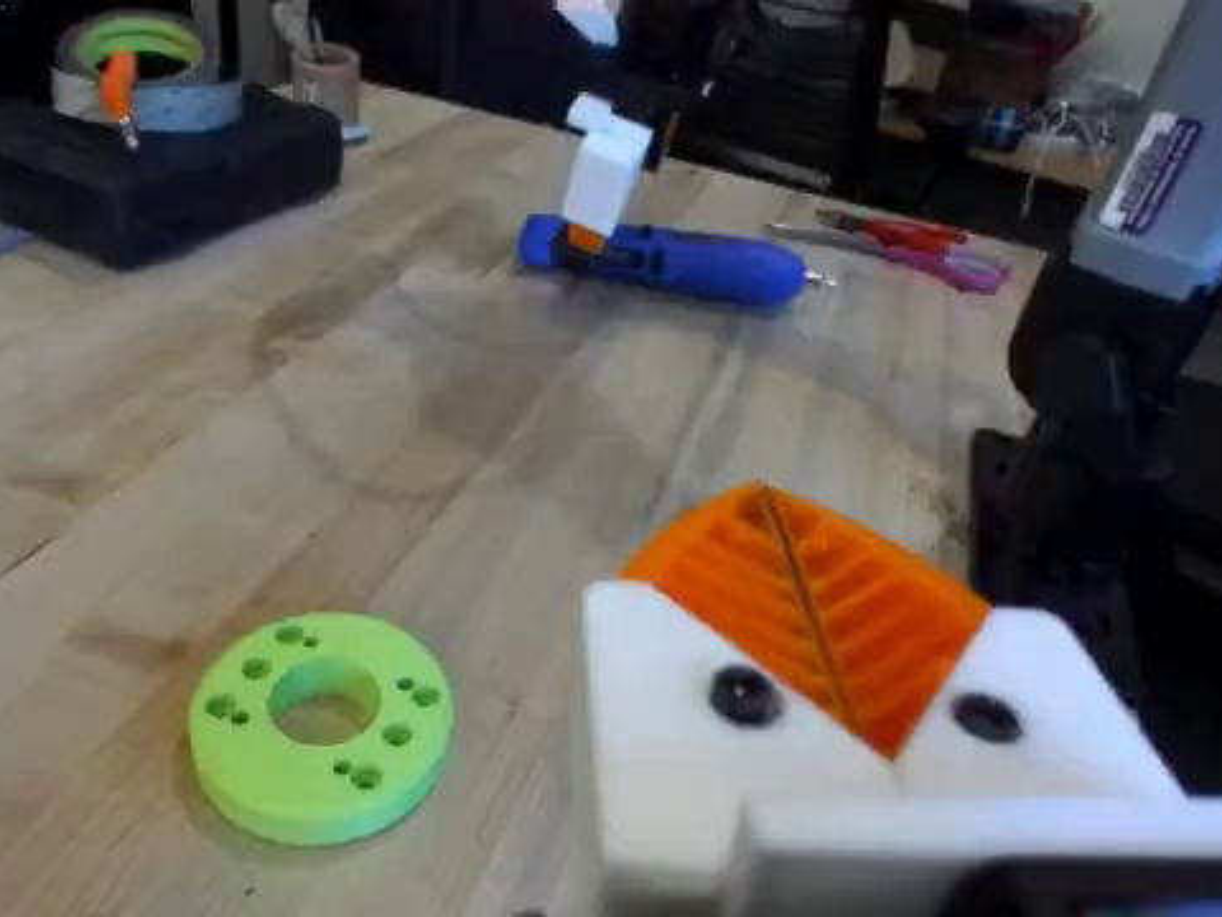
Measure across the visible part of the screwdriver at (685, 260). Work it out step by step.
Actual size ≈ 20.3 cm
Opposite edges: (524, 228), (806, 285)
Size in pixels = √((806 - 524)² + (285 - 228)²) = 288 px
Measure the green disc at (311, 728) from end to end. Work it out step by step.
Actual size ≈ 8.6 cm
Opposite edges: (189, 728), (451, 728)
Size in pixels = 451 - 189 = 262 px
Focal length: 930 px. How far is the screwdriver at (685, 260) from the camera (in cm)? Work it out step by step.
Distance from the camera = focal length × actual size / size in pixels = 930 × 20.3 / 288 = 65.6 cm
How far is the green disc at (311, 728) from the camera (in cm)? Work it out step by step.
Distance from the camera = focal length × actual size / size in pixels = 930 × 8.6 / 262 = 30.5 cm
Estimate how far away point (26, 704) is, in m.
0.33
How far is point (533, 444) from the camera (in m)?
0.50
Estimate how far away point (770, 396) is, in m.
0.57
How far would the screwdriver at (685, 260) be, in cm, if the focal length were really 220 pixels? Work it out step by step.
Distance from the camera = focal length × actual size / size in pixels = 220 × 20.3 / 288 = 15.5 cm
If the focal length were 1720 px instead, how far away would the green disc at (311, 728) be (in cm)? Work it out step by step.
Distance from the camera = focal length × actual size / size in pixels = 1720 × 8.6 / 262 = 56.5 cm
